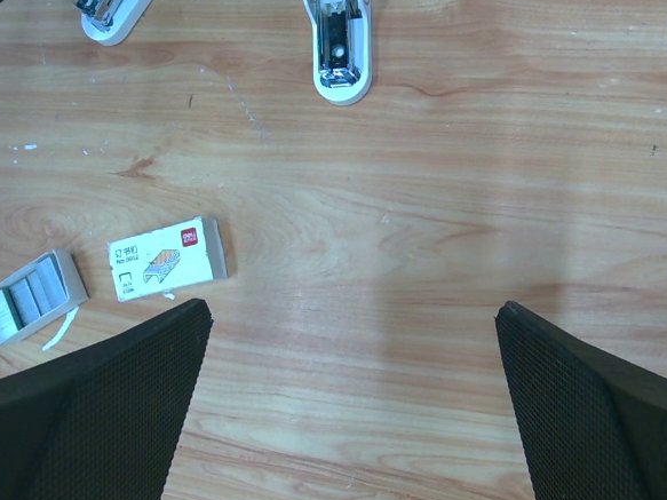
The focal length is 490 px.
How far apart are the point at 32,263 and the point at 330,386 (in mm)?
173

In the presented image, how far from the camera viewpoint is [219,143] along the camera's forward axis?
0.851 ft

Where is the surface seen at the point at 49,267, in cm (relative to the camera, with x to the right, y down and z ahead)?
(-15.1, 0.9, 27.3)

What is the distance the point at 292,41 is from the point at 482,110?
102 mm

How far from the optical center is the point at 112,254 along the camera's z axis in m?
0.26

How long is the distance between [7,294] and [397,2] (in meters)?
0.25

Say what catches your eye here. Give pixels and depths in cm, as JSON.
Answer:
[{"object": "staples", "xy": [31, 298], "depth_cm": 27.5}, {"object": "white labelled staple box", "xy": [167, 259], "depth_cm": 24.7}]

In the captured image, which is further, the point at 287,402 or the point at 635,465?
the point at 287,402

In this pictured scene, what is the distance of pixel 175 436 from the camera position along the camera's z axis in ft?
0.42

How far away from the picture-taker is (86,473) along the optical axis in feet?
0.30

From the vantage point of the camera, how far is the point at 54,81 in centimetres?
29.2

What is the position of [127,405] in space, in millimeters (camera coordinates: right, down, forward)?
(-42, 32, 104)

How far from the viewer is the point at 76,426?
8.8 cm

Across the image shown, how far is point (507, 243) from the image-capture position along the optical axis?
215mm

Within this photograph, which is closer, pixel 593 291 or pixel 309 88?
pixel 593 291

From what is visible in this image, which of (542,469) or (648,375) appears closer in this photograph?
(648,375)

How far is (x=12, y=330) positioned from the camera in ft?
0.91

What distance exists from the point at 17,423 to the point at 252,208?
185 millimetres
